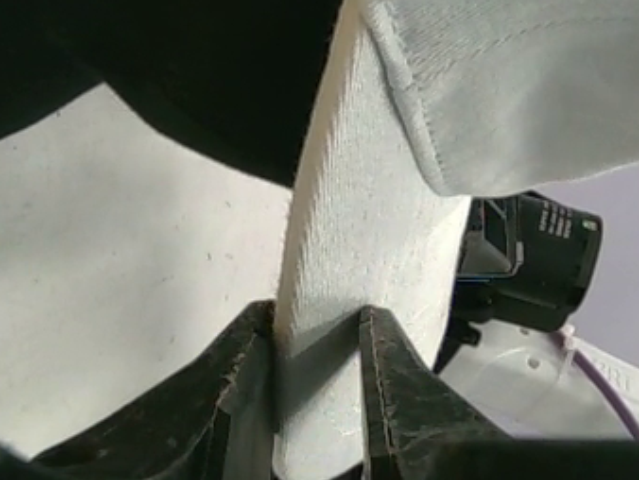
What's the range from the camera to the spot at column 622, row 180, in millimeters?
Around 785 millimeters.

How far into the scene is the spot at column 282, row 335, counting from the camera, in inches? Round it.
Around 5 inches.

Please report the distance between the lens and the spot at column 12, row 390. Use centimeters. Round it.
Around 36 centimeters.

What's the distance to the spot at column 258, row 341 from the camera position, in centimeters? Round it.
Around 12 centimeters.

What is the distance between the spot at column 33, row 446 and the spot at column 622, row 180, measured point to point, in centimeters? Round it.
Around 64 centimeters.

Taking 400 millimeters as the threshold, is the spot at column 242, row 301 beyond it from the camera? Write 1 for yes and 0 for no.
1

